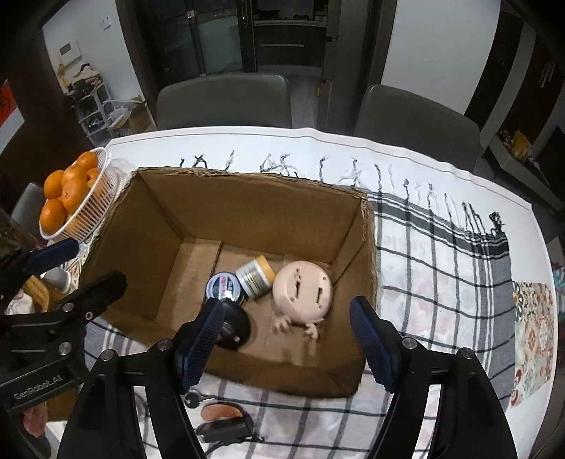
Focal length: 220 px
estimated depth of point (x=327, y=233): 221 mm
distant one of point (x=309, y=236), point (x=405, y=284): point (x=405, y=284)
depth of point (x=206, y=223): 254 mm
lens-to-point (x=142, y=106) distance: 1098 mm
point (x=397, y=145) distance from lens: 438 mm
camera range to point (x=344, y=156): 395 mm
